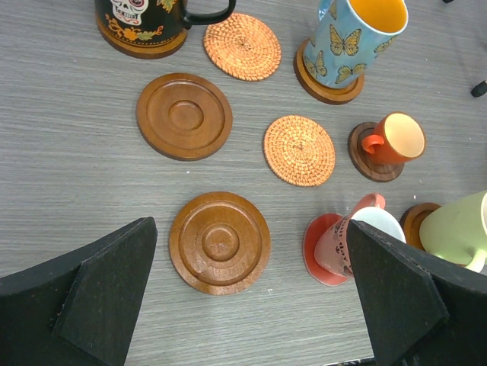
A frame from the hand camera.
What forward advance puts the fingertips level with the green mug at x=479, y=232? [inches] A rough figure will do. around 4 in
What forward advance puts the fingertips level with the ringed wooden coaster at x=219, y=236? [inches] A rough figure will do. around 4 in
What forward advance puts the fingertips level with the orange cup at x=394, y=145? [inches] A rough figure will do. around 8 in
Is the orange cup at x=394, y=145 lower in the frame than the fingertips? no
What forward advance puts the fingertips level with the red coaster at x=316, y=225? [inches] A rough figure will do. around 5 in
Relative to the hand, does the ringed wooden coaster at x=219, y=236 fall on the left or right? left
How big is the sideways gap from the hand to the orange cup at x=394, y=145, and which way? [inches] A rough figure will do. 7 in right
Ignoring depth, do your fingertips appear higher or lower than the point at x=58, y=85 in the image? lower
